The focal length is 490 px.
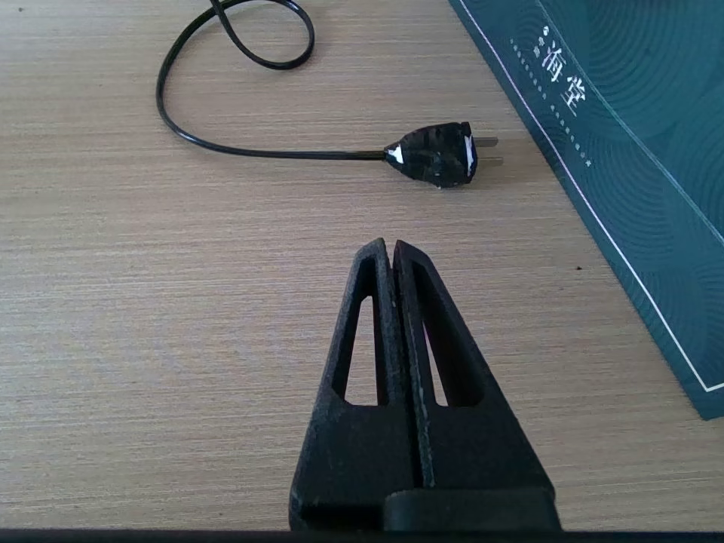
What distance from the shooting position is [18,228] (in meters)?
0.240

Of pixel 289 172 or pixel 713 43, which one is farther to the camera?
pixel 289 172

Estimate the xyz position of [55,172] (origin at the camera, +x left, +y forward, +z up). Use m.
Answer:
(0.166, 0.255, 0.053)

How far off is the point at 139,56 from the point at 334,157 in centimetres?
14.0

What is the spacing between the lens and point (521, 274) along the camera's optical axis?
25.6 centimetres

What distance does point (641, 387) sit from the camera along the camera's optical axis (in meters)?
0.237

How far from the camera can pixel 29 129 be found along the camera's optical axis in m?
0.265

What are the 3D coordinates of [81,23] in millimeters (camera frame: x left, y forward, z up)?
(178, 301, 157)

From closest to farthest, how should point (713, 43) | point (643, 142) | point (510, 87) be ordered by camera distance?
point (713, 43), point (643, 142), point (510, 87)

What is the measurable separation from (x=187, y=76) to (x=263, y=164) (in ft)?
0.264

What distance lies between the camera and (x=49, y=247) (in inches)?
9.34

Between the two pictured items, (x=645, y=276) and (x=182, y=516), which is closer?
(x=182, y=516)

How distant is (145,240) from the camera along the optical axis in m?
0.243

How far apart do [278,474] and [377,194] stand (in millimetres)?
149

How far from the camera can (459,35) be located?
0.321 metres

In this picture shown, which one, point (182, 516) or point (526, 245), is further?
point (526, 245)

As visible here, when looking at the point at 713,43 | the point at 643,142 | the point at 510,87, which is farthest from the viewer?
the point at 510,87

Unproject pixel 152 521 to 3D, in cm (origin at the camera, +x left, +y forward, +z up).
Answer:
(8.4, 19.0, -10.0)

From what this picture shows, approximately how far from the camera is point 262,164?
0.880 ft

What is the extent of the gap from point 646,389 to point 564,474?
6.2 cm

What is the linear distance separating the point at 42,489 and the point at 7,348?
2.63 inches

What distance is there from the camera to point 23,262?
0.233 metres

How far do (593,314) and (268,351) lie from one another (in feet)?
0.541
